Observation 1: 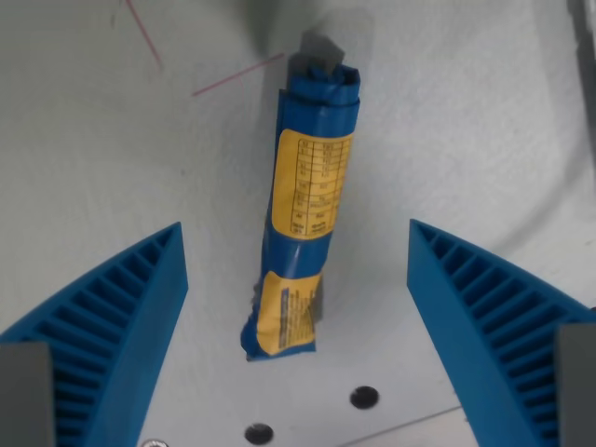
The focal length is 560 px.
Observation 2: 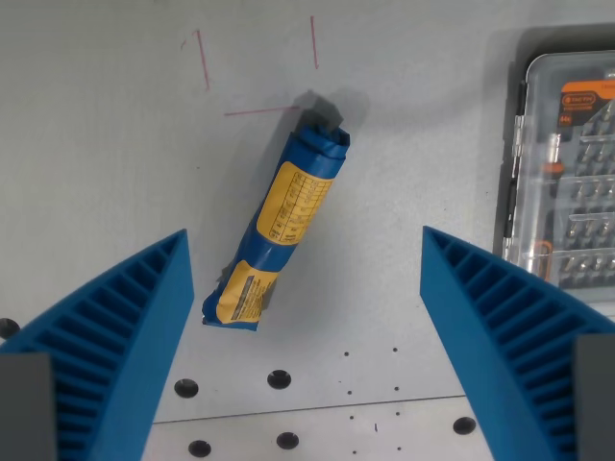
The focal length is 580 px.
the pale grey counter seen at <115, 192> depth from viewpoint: 14.6 inches
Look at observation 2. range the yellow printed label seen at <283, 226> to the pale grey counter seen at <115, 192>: 4.5 inches
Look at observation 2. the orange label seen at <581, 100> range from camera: 13.5 inches
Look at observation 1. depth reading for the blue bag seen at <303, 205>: 9.8 inches
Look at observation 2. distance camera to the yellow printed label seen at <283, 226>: 13.7 inches
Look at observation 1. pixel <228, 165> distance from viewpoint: 10.9 inches
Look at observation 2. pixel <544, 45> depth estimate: 13.4 inches
